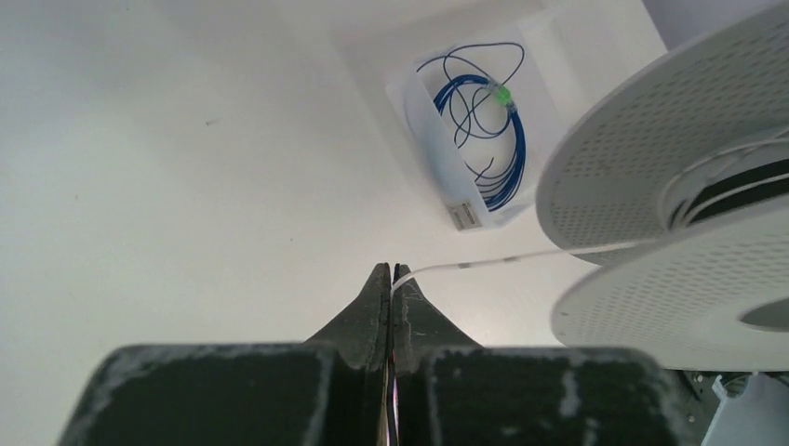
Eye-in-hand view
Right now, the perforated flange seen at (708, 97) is 12.6 centimeters from the gripper tips.
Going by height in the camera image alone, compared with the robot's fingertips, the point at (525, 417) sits lower.
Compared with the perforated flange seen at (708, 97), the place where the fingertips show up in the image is lower.
